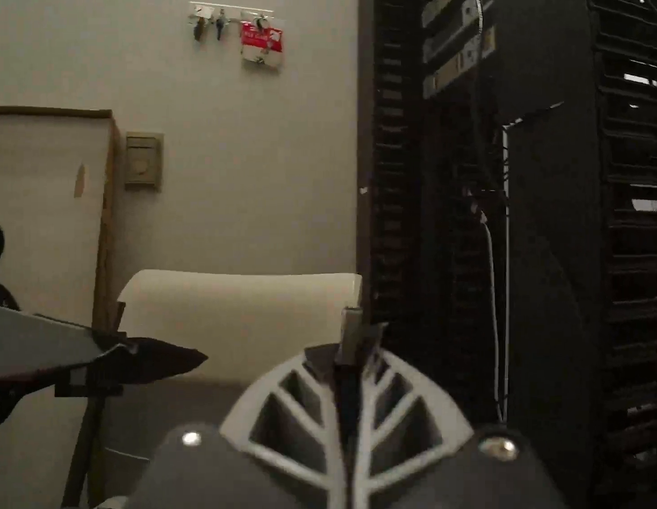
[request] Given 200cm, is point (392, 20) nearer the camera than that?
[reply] Yes
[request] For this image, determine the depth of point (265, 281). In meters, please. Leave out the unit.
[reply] 0.843
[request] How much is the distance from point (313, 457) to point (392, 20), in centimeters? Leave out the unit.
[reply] 111.8
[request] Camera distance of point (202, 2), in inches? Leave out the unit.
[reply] 40.9
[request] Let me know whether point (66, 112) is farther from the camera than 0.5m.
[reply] Yes
